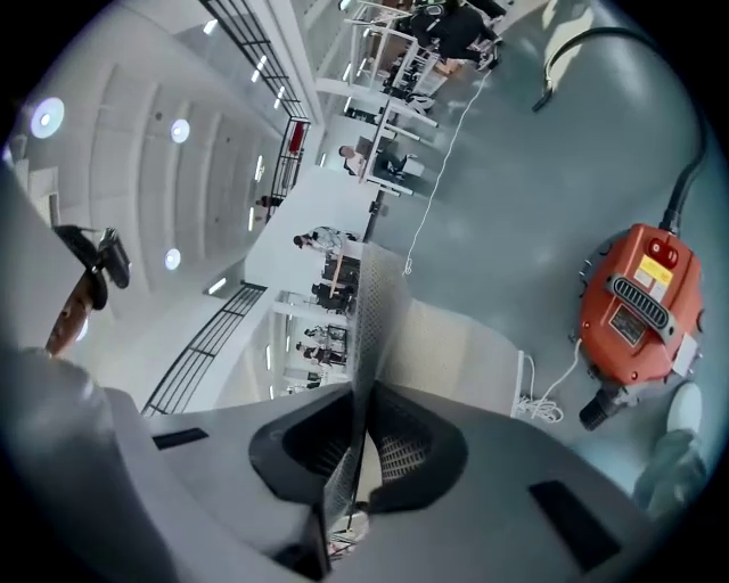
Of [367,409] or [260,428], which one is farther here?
[367,409]

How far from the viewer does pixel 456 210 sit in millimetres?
1205

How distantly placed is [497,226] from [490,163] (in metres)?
0.524

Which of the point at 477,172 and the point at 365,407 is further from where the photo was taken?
the point at 477,172

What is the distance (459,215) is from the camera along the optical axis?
3.800 feet

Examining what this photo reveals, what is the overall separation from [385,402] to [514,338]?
34.73 inches

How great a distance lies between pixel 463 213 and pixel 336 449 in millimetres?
1465

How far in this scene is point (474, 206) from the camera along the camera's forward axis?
3.309 ft

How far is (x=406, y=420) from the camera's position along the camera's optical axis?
6.8 centimetres

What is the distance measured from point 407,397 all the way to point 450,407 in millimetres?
22

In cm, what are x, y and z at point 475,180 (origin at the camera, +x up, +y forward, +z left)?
(84.0, 100.3, -82.1)

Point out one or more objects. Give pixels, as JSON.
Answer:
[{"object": "vacuum cleaner", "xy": [638, 308]}]

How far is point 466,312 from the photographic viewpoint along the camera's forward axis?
3.145 ft

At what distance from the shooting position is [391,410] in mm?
78

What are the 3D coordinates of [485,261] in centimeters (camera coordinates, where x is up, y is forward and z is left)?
(19.3, 87.6, -71.1)

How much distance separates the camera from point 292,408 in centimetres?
6.6

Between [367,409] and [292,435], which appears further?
[367,409]

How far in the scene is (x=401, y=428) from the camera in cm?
7.1
